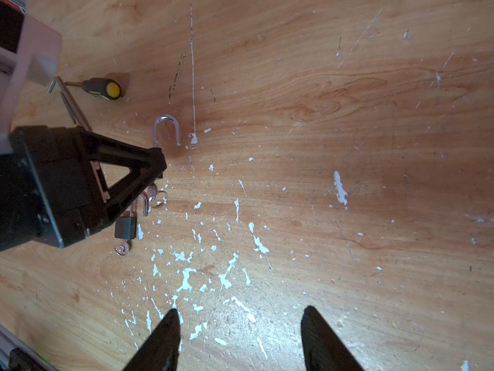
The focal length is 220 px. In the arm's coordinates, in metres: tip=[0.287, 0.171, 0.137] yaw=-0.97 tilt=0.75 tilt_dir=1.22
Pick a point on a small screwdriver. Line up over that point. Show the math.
Small screwdriver: pixel (101, 87)
Spot straight below the gripper: (305, 266)
Gap right in the picture ≈ -0.276 m
Gap up in the picture ≈ 0.220 m
Picture right, in the arm's axes = (cos(yaw), sin(yaw)) = (cos(-0.97), sin(-0.97)) = (0.565, -0.825)
Picture up, in the arm's axes = (-sin(yaw), cos(yaw)) = (0.825, 0.565)
Move = gap right × picture right + gap up × picture up = -0.276 × (0.565, -0.825) + 0.220 × (0.825, 0.565) = (0.026, 0.352) m
Goal = tip + move = (0.287, 0.171) + (0.026, 0.352) = (0.313, 0.523) m
Distance to move = √(0.026² + 0.352²) = 0.353 m
Already lined up (within 0.02 m)? 0.353 ≥ 0.02, so no
